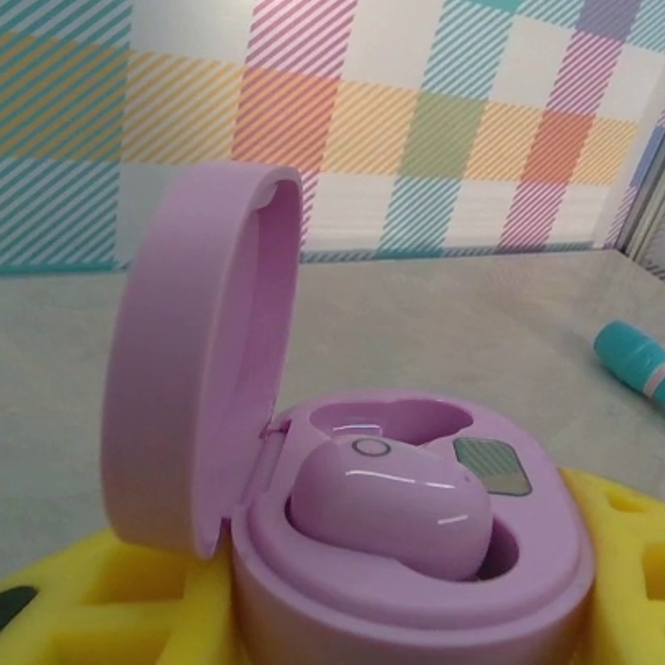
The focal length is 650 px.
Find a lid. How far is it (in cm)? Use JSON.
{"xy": [197, 352], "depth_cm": 4.8}
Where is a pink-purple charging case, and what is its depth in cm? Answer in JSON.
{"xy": [416, 577], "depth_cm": 5.7}
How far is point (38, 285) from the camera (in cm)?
46.4
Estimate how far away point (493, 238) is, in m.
0.78
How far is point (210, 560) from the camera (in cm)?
6.5
